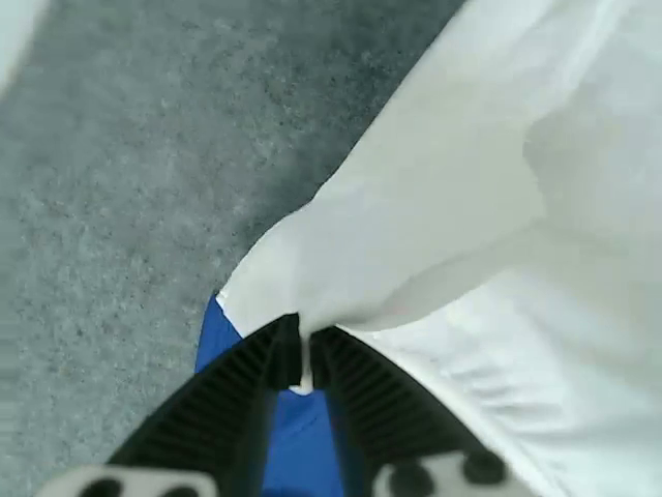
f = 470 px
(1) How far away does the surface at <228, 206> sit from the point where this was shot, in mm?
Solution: 245 mm
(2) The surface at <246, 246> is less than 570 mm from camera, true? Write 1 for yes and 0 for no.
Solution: 1
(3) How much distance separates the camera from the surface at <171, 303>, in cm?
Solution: 26.3 cm
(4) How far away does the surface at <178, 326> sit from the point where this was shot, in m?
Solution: 0.264 m
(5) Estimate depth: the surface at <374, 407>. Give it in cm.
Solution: 9.5 cm
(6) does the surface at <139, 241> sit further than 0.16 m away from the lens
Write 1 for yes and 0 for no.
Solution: 1
